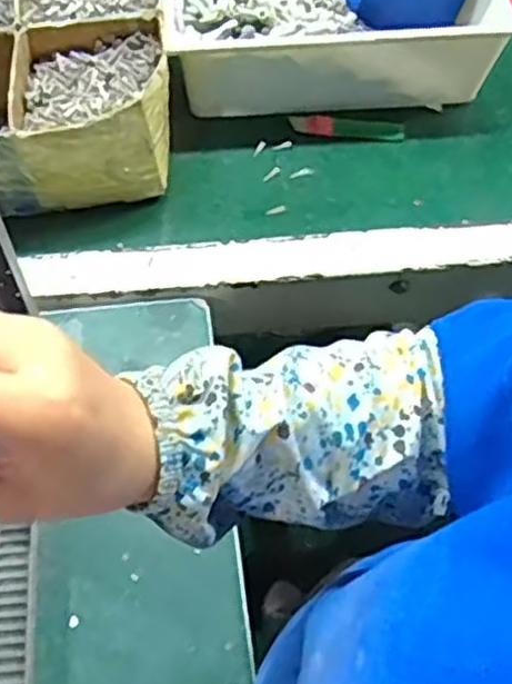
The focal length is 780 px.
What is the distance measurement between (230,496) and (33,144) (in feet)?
1.363

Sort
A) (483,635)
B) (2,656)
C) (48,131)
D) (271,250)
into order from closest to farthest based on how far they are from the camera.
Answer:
(483,635) < (2,656) < (48,131) < (271,250)

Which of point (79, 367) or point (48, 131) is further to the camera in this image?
point (48, 131)

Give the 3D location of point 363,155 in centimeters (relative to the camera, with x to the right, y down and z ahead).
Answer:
(10.9, -19.1, 79.3)

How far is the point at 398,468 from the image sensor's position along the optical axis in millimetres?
368

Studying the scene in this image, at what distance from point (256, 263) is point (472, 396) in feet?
1.268

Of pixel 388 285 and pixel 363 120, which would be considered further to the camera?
pixel 363 120

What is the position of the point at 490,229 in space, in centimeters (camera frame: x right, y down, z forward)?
(21.7, -10.7, 74.6)

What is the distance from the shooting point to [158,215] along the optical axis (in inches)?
29.88

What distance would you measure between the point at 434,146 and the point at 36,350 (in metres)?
0.628

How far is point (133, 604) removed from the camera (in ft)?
1.951

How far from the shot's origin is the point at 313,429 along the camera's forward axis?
35.4 cm

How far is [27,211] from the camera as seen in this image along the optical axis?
72.9cm

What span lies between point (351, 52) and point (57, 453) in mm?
590

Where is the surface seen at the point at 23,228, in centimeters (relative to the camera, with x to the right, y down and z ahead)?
(-22.3, -10.9, 73.0)

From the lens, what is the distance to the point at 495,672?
250 millimetres

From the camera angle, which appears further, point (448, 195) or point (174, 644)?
point (448, 195)

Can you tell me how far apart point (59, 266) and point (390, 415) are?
429mm

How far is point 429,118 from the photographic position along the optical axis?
825mm

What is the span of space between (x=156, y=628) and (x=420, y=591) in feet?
1.150

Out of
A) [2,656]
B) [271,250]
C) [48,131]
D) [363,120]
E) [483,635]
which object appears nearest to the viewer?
[483,635]

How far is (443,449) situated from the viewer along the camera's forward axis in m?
0.375

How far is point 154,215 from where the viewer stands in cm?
75.8
